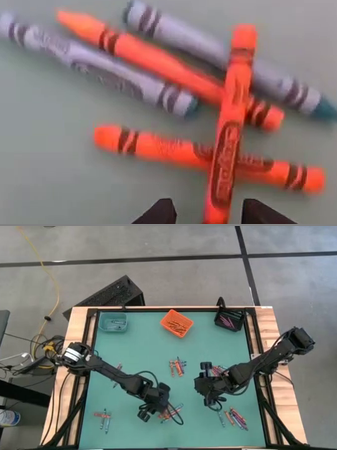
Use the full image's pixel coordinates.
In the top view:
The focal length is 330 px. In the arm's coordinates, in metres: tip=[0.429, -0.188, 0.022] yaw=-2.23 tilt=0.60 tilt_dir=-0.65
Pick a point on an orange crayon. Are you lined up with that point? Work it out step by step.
Orange crayon: at (220, 166)
Where the gripper would land, going straight down: (208, 214)
Error right in the image ~ 0.004 m
Error up in the image ~ 0.016 m
Image right, in the arm's axes = (cos(yaw), sin(yaw)) = (cos(-2.23), sin(-2.23)) = (-0.612, -0.790)
Image up, in the arm's axes = (-sin(yaw), cos(yaw)) = (0.790, -0.612)
Move = error right * image right + error up * image up = 0.004 * (-0.612, -0.790) + 0.016 * (0.790, -0.612) = (0.010, -0.013) m
New position = tip + move = (0.429, -0.188) + (0.010, -0.013) = (0.439, -0.201) m
Distance to move = sqrt(0.010**2 + (-0.013)**2) = 0.016 m
Lined up (within 0.02 m)? 0.016 < 0.02, so yes
